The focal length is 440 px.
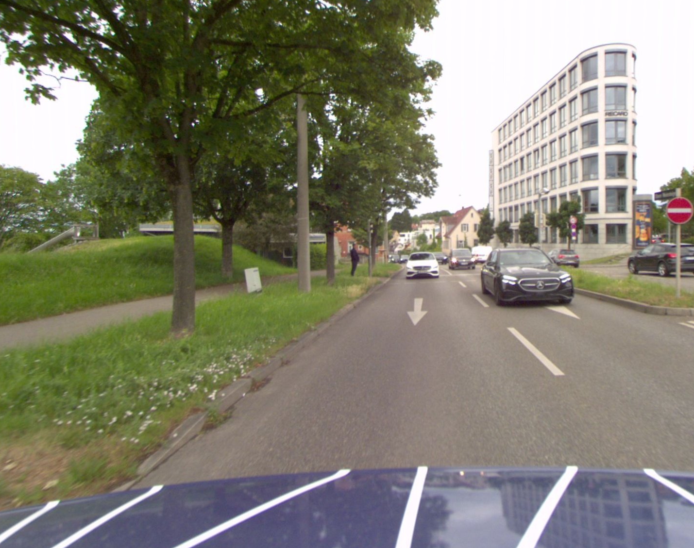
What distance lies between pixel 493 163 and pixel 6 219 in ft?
219

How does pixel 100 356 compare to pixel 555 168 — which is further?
pixel 555 168

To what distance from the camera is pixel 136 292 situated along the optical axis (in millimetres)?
14489

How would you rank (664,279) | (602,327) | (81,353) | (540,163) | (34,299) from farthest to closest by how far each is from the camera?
1. (540,163)
2. (664,279)
3. (34,299)
4. (602,327)
5. (81,353)

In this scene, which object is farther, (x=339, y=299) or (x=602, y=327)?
(x=339, y=299)

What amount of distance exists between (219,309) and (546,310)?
25.7 feet

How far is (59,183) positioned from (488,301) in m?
71.5

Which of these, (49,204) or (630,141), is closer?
(630,141)

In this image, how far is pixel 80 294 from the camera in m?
13.2

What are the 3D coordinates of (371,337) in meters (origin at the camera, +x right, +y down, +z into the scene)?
(0.57, 1.19, 8.54)

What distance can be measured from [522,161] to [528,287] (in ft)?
186

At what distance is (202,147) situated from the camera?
6.90 m

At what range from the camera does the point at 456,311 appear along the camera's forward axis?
1138cm

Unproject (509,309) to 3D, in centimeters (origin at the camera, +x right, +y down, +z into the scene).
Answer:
(433, 95, 1111)

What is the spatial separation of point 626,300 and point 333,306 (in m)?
7.37

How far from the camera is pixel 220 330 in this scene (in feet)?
28.4

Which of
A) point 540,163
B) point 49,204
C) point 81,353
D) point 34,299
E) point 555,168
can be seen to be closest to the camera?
point 81,353

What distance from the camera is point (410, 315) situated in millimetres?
11117

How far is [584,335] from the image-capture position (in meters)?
7.47

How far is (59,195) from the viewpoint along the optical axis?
202 feet

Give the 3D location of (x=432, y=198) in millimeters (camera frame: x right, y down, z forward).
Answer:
(6349, -5412, 30732)

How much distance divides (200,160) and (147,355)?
117 inches

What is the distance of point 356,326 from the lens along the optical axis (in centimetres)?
974
